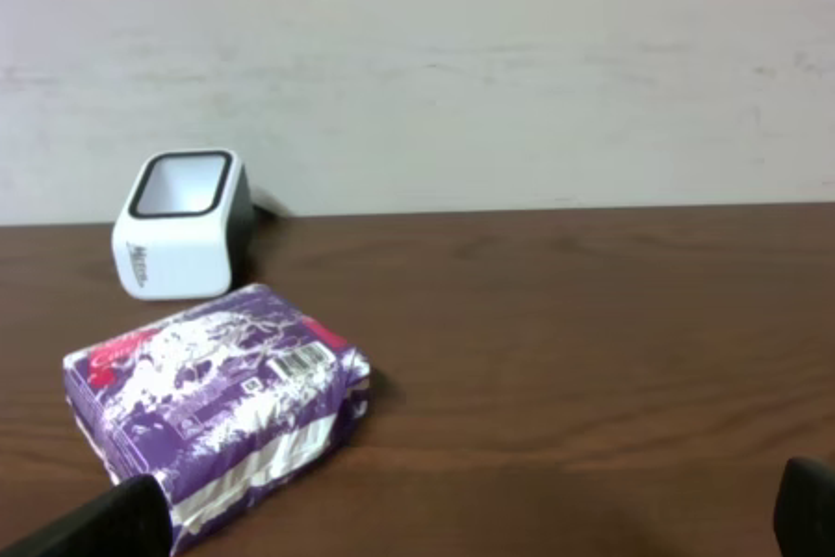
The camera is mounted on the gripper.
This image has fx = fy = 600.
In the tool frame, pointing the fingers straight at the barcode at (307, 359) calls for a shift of 8.0 cm to the left and 8.3 cm down.
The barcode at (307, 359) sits 22.7 cm from the gripper's fingertips.
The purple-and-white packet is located 21.8 cm from the end effector's fingertips.
